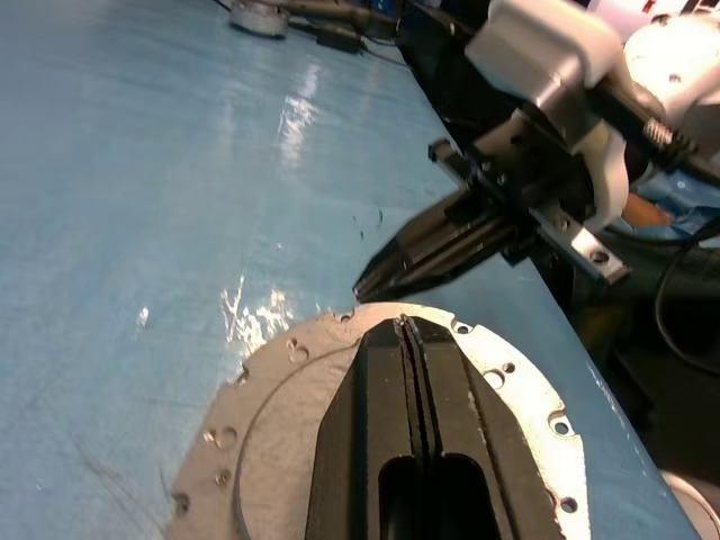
Nearer to camera: point 547,353, or point 52,506? Answer in a sentence.
From the camera's viewpoint, the closer of point 547,353 and point 52,506 is point 52,506.
Nearer to camera: the lid located at 282,394, or point 25,73? Answer in a sentence.
From the camera's viewpoint, the closer of the lid located at 282,394 and point 25,73 is the lid located at 282,394.
Nearer to camera: point 599,249, or point 104,482? Answer in a sentence.
From the camera's viewpoint, the closer of point 599,249 and point 104,482 is point 104,482.
Nearer to camera: point 431,228, or point 500,66? Answer in a sentence.
From the camera's viewpoint, the closer of point 431,228 and point 500,66 is point 500,66.
Work out how far point 547,353 is from the lid located at 282,394. Round it. Answer in a sentence.
The distance separating point 547,353 and the lid located at 282,394 is roughly 17 cm.
Measure how far point 599,249 and point 52,506 are from each other. Round it. Tell me briefly.
The Euclidean distance from point 599,249 to point 52,506 measures 20 cm.
How far does point 104,482 sit from point 500,66? Round it. Tell me briefly.
Point 500,66 and point 104,482 are 18 cm apart.
